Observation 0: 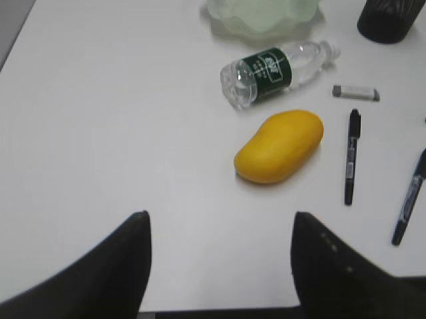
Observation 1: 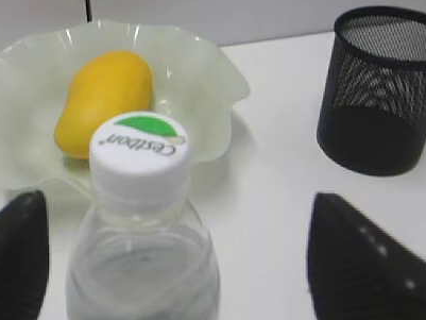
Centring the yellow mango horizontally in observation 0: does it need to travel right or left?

left

